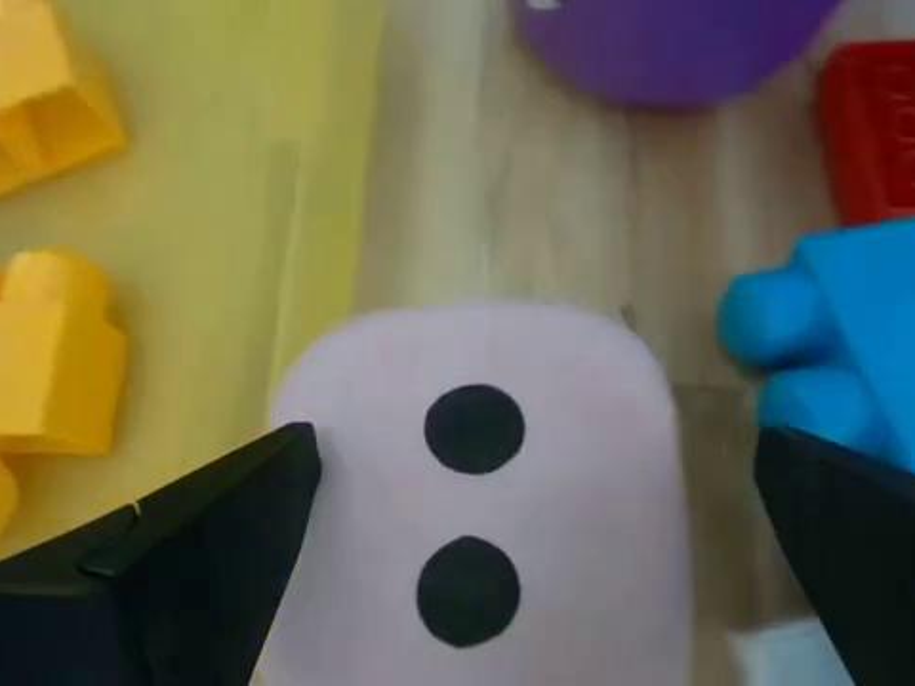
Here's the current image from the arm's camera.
**Question:** I need to point straight at the pink die at (x=481, y=484). How much left/right, how much up/down? Round it.
**Answer:** Left 1 cm and down 0 cm.

